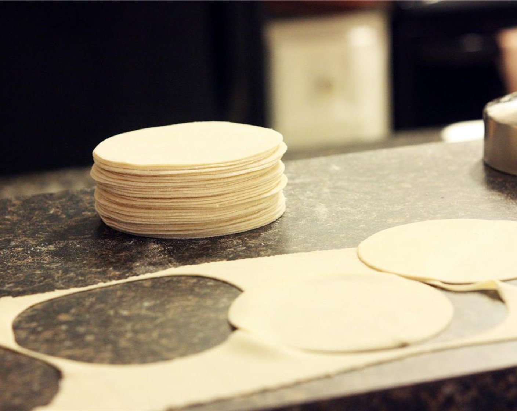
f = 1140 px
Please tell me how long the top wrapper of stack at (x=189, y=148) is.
3.8 in

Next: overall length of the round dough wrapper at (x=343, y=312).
3.6 in

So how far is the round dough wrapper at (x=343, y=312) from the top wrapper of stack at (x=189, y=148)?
6.1 in

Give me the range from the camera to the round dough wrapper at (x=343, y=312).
18.6 in

